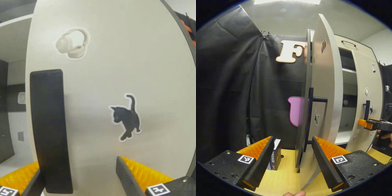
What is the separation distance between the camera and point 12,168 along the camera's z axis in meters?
0.280

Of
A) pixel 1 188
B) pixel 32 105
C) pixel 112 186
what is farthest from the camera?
pixel 112 186

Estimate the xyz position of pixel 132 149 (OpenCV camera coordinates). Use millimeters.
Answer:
(43, 70, 142)

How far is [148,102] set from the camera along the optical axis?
5.84 inches

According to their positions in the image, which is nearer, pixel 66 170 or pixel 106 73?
pixel 66 170

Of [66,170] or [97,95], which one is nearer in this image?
[66,170]

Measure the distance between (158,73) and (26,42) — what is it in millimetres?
362

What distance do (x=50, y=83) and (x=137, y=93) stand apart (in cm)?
9.7

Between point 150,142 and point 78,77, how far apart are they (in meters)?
0.127

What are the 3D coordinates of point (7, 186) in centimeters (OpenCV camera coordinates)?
(-7.0, 8.0, 5.9)

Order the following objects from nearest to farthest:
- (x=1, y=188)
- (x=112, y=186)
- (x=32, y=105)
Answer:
(x=1, y=188) < (x=32, y=105) < (x=112, y=186)

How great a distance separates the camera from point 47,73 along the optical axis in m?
0.107

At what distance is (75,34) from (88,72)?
2.38 inches

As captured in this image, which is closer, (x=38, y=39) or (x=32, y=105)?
(x=32, y=105)

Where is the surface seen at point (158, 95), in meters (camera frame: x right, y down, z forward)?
(0.078, -0.005, 0.151)

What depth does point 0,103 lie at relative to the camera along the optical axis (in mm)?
365

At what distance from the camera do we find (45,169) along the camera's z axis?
0.331 ft

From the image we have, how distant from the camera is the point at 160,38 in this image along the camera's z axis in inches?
6.28

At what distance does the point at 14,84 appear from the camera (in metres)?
0.415

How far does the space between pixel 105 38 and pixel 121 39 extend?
0.021m

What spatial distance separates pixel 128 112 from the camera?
0.472ft

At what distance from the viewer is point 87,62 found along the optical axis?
0.141 m

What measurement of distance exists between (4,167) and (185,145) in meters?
0.484
